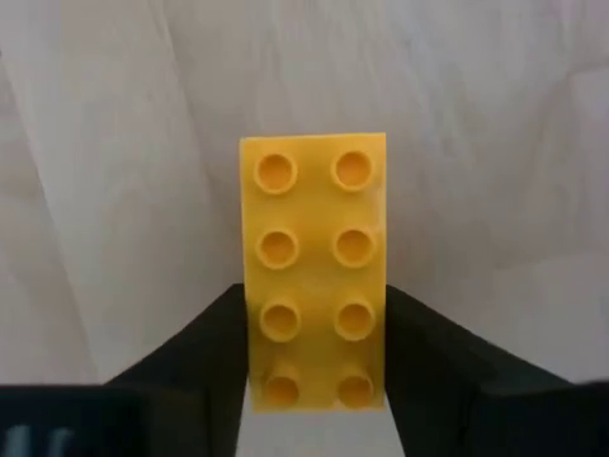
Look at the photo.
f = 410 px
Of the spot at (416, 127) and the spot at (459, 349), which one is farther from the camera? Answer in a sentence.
The spot at (416, 127) is more distant.
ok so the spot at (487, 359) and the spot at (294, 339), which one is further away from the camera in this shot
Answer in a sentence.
The spot at (294, 339) is more distant.
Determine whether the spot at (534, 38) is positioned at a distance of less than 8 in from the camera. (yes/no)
Yes
